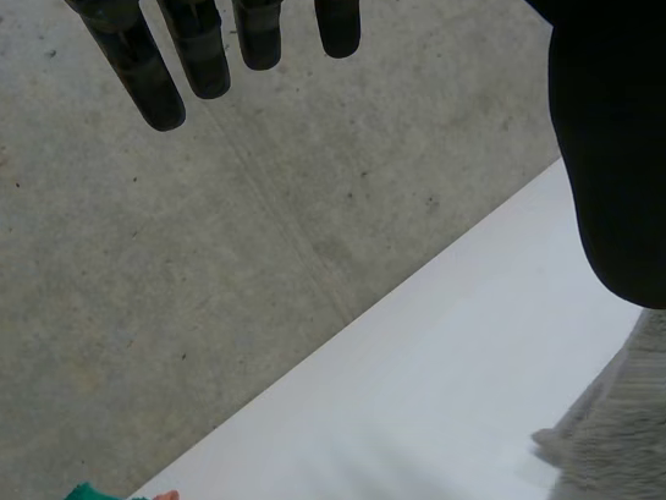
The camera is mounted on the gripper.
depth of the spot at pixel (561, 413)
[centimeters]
30 cm

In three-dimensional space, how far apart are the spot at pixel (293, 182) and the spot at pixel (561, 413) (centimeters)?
47 cm

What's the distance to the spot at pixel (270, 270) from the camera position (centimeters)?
66 cm

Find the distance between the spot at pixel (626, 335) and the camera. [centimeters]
32 cm

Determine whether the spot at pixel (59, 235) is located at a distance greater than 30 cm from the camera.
yes

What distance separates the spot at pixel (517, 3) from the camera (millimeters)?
818 mm

